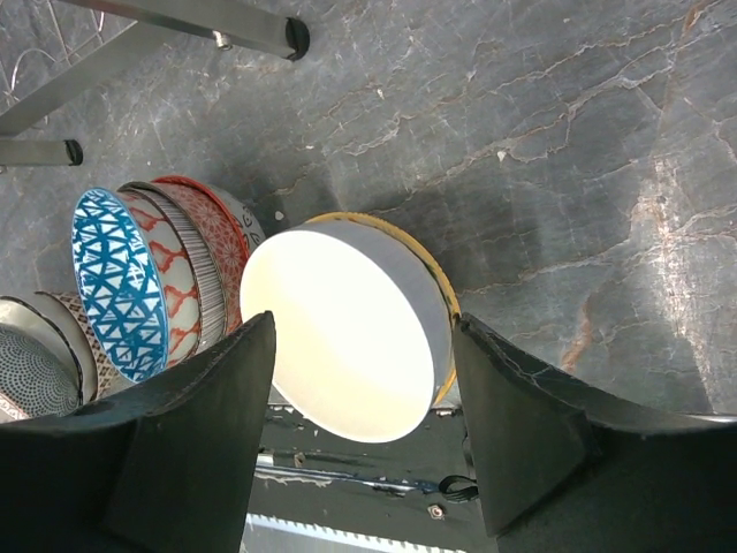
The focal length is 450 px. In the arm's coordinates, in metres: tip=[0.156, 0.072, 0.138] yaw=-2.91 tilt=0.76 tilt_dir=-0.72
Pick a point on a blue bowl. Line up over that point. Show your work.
Blue bowl: at (121, 290)
Where the gripper would land: (420, 288)
Gap right in the picture ≈ -0.205 m
Gap up in the picture ≈ -0.033 m
Picture right, in the arm's axes = (cos(yaw), sin(yaw)) = (cos(-2.91), sin(-2.91)) = (-0.973, -0.230)
Picture up, in the arm's axes = (-sin(yaw), cos(yaw)) = (0.230, -0.973)
Move = gap right * picture right + gap up * picture up = -0.205 * (-0.973, -0.230) + (-0.033) * (0.230, -0.973) = (0.192, 0.079) m
Target = tip + move = (0.156, 0.072) + (0.192, 0.079) = (0.348, 0.151) m
Length of the move = sqrt(0.192^2 + 0.079^2) = 0.208 m
Lined up before moving (within 0.02 m)? 0.208 >= 0.02, so no
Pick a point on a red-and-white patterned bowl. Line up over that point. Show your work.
Red-and-white patterned bowl: at (167, 248)
Where the gripper would land: (420, 288)
Gap right in the picture ≈ -0.130 m
Gap up in the picture ≈ 0.007 m
Picture right, in the arm's axes = (cos(yaw), sin(yaw)) = (cos(-2.91), sin(-2.91)) = (-0.973, -0.230)
Picture up, in the arm's axes = (-sin(yaw), cos(yaw)) = (0.230, -0.973)
Move = gap right * picture right + gap up * picture up = -0.130 * (-0.973, -0.230) + 0.007 * (0.230, -0.973) = (0.128, 0.023) m
Target = tip + move = (0.156, 0.072) + (0.128, 0.023) = (0.284, 0.095) m
Length of the move = sqrt(0.128^2 + 0.023^2) = 0.130 m
Lined up before moving (within 0.02 m)? 0.130 >= 0.02, so no
